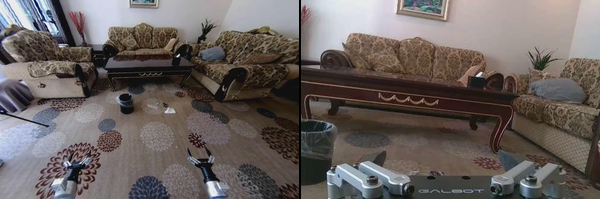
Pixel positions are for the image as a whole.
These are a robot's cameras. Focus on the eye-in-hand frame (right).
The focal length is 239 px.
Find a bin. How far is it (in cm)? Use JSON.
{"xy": [306, 150], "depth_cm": 109.7}
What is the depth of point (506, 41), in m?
3.901
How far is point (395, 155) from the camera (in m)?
1.626
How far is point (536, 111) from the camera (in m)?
2.186
